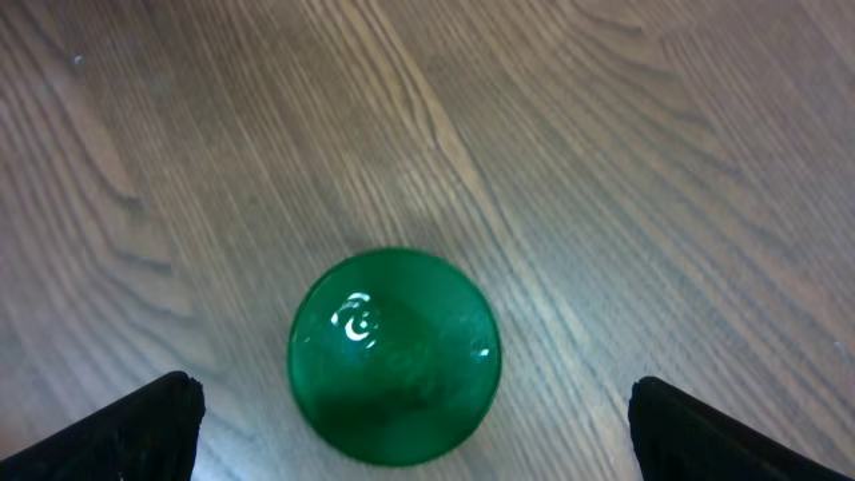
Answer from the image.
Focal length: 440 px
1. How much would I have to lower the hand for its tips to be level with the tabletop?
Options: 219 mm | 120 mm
120 mm
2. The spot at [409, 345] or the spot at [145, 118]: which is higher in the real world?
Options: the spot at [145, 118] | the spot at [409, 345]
the spot at [409, 345]
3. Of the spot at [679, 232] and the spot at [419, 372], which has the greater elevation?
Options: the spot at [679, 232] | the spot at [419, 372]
the spot at [419, 372]
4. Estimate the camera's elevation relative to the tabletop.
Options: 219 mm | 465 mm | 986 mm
219 mm
